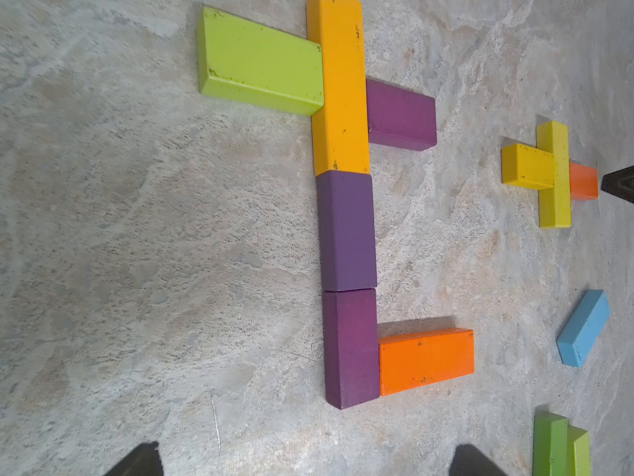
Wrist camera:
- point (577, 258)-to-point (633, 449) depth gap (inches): 2
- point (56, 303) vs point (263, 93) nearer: point (56, 303)
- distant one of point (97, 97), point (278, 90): point (278, 90)
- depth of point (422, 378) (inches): 8
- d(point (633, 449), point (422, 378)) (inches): 17
